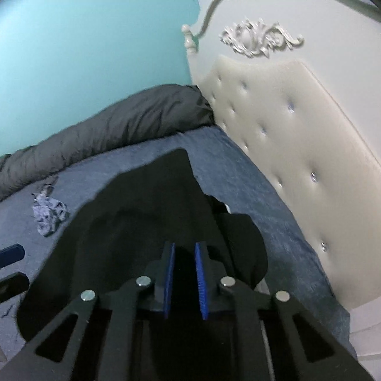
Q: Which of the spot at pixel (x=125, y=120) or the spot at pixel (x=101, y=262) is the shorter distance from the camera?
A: The spot at pixel (x=101, y=262).
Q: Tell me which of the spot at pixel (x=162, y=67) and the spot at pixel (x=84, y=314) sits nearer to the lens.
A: The spot at pixel (x=84, y=314).
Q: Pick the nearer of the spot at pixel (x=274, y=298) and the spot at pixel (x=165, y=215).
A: The spot at pixel (x=274, y=298).
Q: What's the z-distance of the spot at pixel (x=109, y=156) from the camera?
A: 0.791 m.
